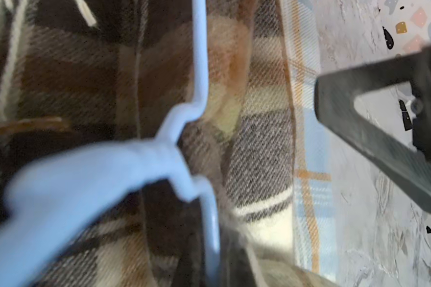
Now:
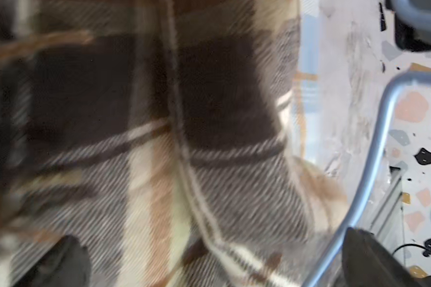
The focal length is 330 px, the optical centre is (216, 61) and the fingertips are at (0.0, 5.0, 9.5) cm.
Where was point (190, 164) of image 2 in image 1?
[152, 272]
